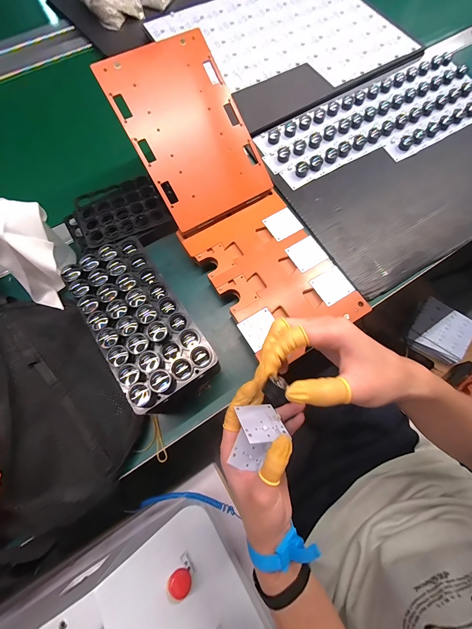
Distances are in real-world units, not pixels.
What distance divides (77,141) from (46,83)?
122 millimetres

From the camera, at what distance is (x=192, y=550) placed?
0.399 meters

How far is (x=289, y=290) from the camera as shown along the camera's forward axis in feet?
1.268

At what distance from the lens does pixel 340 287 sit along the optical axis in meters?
0.383

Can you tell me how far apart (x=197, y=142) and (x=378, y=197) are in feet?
1.027

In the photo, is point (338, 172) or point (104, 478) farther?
point (338, 172)

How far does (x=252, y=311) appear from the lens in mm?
373

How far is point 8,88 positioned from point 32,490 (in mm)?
805

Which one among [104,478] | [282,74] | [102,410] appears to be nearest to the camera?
[104,478]

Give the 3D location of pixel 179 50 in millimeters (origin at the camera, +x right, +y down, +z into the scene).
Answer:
(-76, -355, 371)

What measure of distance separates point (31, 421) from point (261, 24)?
2.767ft

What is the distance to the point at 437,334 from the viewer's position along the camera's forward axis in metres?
0.899

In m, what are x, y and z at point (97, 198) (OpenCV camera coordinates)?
(-0.219, -0.183, 0.437)

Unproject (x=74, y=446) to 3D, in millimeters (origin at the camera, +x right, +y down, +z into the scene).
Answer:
(-197, 161, 337)

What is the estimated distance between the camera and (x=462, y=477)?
43.0 centimetres

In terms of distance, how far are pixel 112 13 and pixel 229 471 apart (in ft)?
2.935

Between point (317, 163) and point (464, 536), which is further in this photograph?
point (317, 163)

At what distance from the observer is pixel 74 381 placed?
0.367 metres

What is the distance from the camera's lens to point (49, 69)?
61.8 centimetres

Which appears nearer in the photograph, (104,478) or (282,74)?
(104,478)

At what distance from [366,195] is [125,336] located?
1.465 ft

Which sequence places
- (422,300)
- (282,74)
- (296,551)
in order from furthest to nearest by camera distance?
(422,300) > (282,74) > (296,551)

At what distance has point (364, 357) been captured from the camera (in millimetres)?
229
